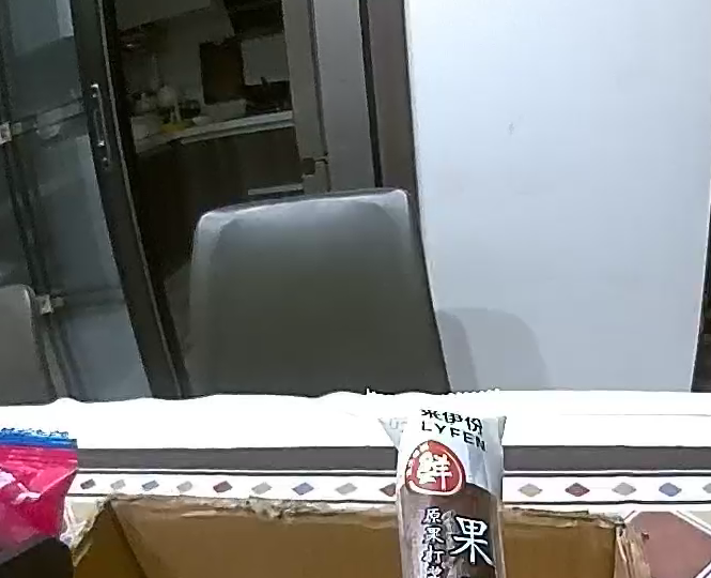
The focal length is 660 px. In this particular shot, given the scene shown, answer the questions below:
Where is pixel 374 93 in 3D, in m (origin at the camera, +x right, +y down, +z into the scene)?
(0.027, -0.391, 1.279)

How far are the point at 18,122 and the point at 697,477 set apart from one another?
1770 millimetres

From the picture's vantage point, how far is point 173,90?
148.91 inches

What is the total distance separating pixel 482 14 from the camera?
117.5 cm

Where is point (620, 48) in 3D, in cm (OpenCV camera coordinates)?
(47.5, -48.6, 114.0)

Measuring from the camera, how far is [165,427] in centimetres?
64.6

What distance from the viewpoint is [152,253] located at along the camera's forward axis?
5.617ft

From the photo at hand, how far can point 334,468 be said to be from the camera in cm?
53.7

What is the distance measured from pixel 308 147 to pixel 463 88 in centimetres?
50.2

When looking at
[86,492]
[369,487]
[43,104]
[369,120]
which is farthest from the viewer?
[43,104]

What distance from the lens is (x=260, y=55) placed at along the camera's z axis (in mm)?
3626

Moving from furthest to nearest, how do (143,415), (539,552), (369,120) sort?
(369,120) → (143,415) → (539,552)

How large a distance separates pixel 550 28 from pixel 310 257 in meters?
0.631

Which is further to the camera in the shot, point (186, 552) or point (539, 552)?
point (186, 552)

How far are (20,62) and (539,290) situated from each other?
1.444 metres

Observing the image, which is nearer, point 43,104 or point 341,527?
point 341,527

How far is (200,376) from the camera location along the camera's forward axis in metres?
1.060

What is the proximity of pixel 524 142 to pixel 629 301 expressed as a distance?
0.405m

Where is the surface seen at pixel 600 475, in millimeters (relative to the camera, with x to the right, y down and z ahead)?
(190, 142, 473)

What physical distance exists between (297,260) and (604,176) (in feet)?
2.074

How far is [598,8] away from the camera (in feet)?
3.680

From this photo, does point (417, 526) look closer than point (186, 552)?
Yes

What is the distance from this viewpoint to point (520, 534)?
0.760ft
